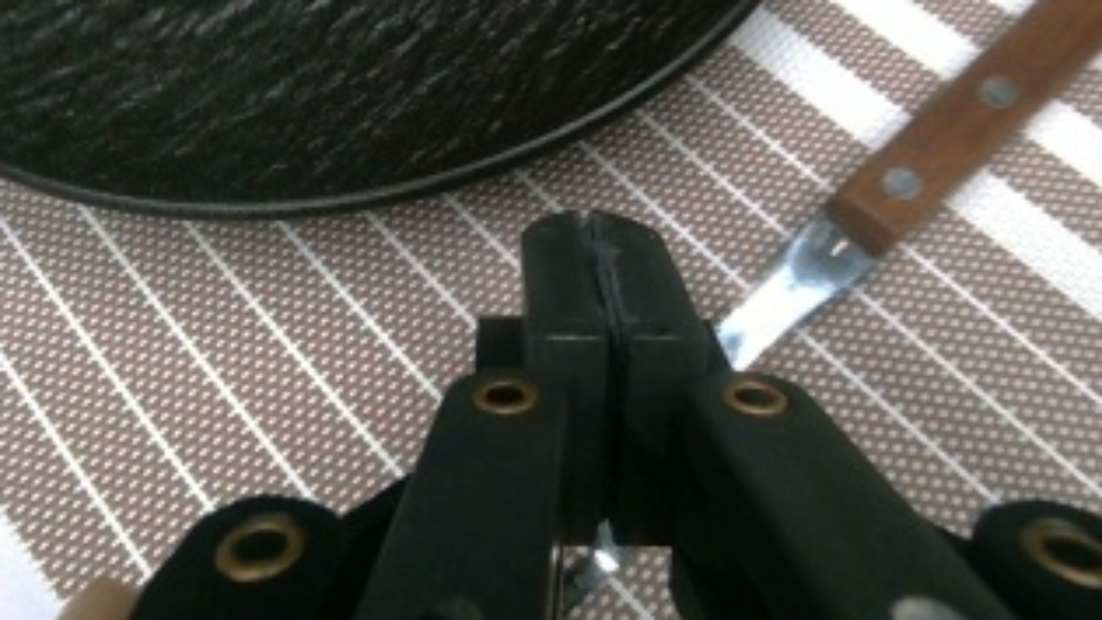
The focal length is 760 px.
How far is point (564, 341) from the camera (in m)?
0.076
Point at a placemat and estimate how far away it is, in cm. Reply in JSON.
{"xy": [173, 366], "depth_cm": 12.8}
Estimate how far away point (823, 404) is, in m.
0.124
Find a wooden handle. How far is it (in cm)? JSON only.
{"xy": [1093, 5], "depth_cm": 14.4}
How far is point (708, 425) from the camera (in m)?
0.068
